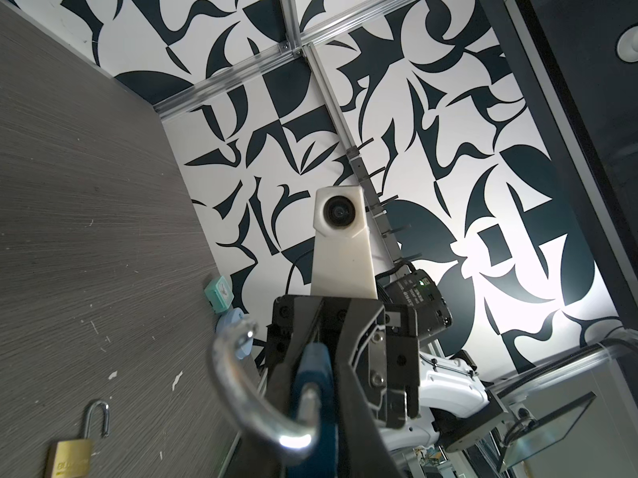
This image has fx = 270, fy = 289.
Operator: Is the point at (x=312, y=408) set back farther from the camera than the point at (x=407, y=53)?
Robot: no
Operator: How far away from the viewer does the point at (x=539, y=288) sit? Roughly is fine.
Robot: Estimated at 737 mm.
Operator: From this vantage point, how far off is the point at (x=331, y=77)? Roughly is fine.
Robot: 735 mm from the camera.
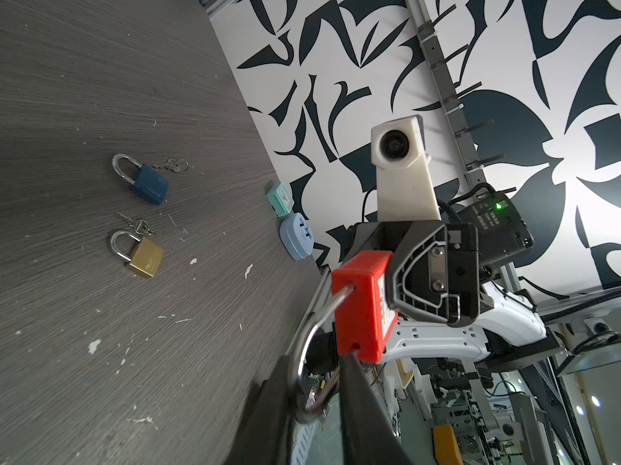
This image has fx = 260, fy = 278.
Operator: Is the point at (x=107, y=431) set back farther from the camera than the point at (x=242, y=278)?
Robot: no
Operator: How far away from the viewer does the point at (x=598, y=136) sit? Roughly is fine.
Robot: Estimated at 540 mm.
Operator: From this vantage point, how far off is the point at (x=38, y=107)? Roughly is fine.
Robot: 245 mm from the camera.
